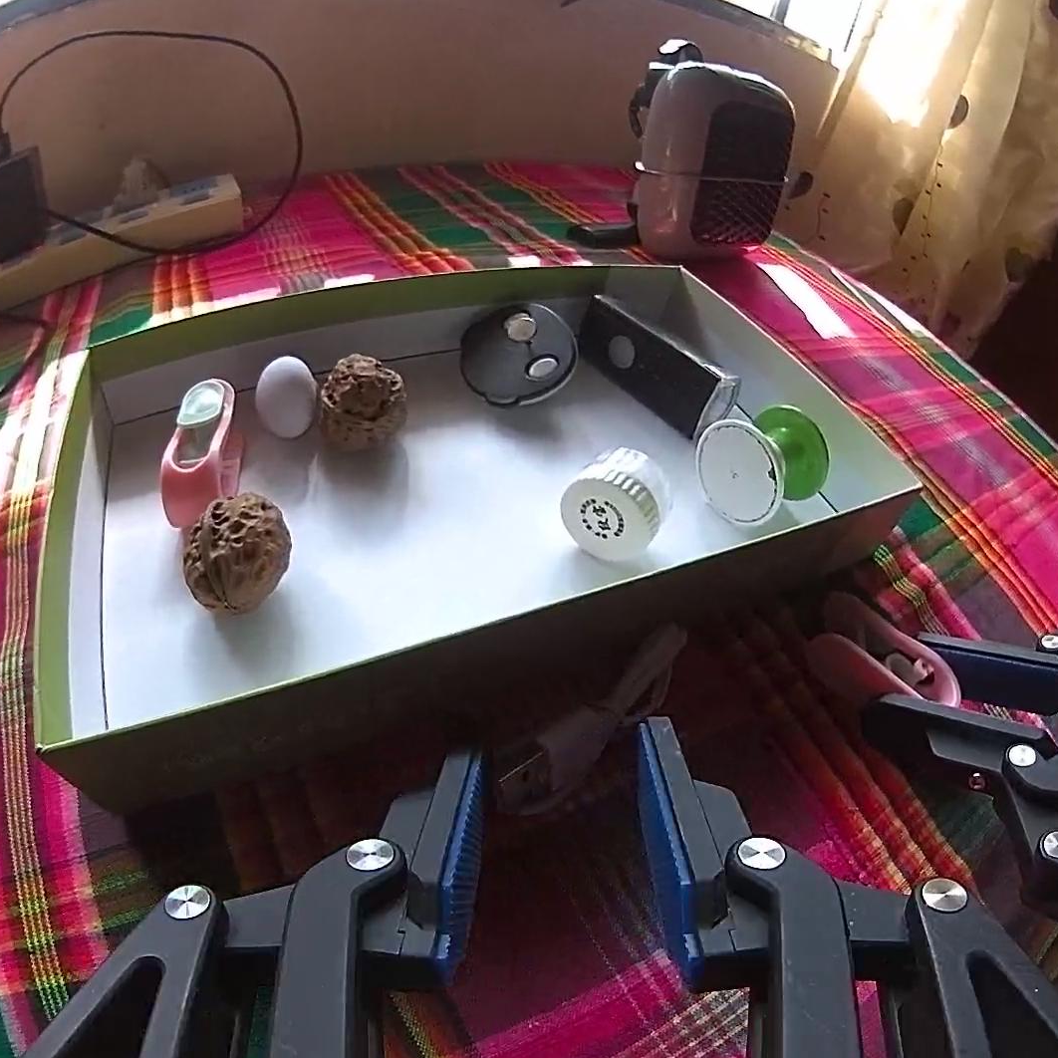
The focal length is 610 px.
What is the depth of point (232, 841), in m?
0.11
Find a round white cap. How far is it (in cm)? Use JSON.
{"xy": [604, 514], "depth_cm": 16.1}
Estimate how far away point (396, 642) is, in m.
0.15
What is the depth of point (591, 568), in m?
0.17
